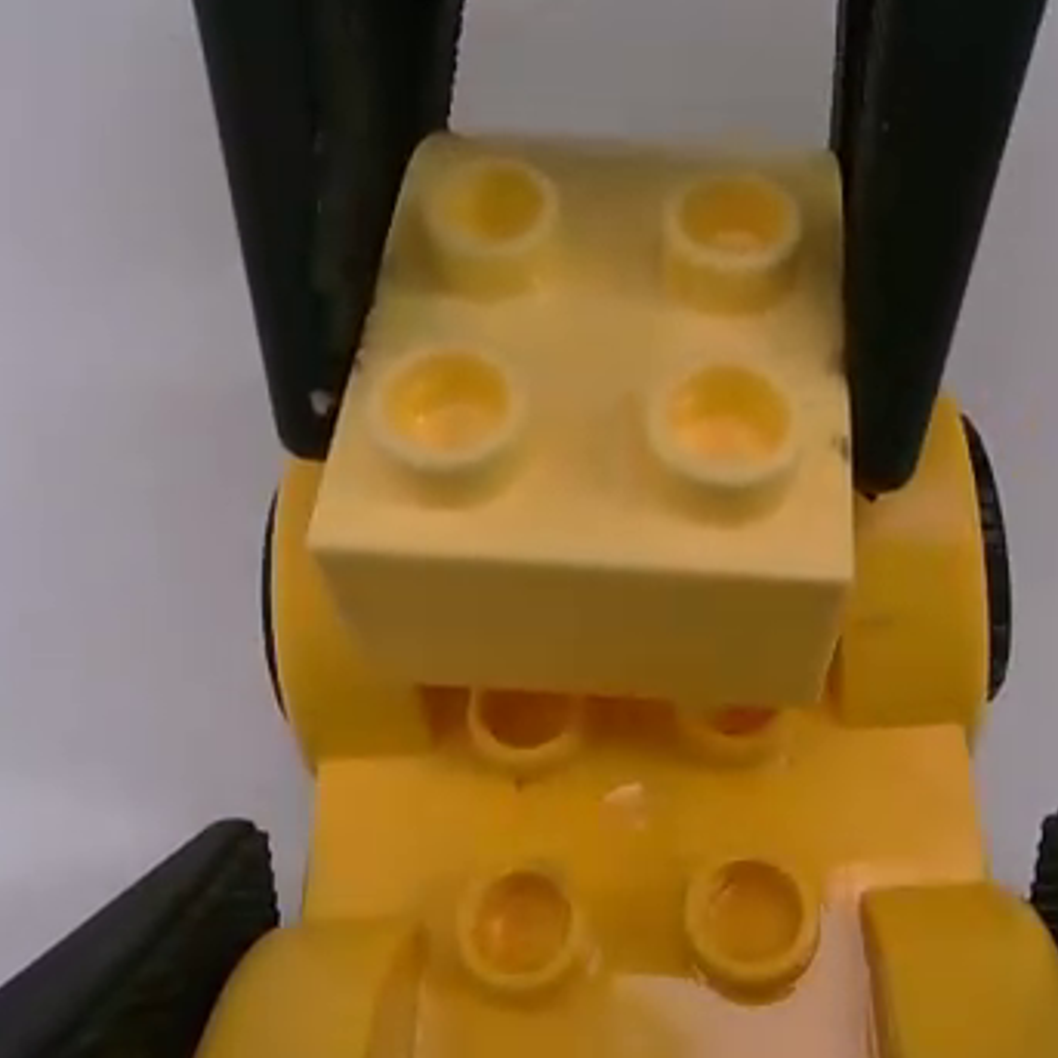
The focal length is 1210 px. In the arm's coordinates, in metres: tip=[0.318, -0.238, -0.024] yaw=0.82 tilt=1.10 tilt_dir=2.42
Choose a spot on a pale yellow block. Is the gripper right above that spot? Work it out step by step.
Pale yellow block: pixel (556, 510)
Spot straight below the gripper: (655, 883)
Offset right in the picture ≈ -0.003 m
Offset up in the picture ≈ 0.011 m
Picture right, in the arm's axes = (cos(yaw), sin(yaw)) = (cos(0.82), sin(0.82)) = (0.682, 0.731)
Picture up, in the arm's axes = (-sin(yaw), cos(yaw)) = (-0.731, 0.682)
Move = offset right × picture right + offset up × picture up = -0.003 × (0.682, 0.731) + 0.011 × (-0.731, 0.682) = (-0.010, 0.005) m
Target = tip + move = (0.318, -0.238) + (-0.010, 0.005) = (0.308, -0.233) m
Length of the move = √((-0.010)² + 0.005²) = 0.011 m
Lined up (within 0.02 m)? 0.011 < 0.02, so yes
